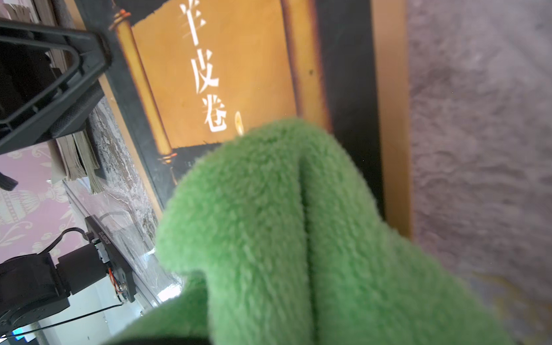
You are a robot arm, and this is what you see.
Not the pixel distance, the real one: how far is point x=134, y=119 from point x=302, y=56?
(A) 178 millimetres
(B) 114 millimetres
B
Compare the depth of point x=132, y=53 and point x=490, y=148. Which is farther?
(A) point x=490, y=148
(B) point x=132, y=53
B
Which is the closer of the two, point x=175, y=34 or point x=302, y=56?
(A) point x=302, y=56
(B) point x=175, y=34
A
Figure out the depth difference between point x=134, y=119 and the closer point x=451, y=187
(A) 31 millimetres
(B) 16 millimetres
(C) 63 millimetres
C
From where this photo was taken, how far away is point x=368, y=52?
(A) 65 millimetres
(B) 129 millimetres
A
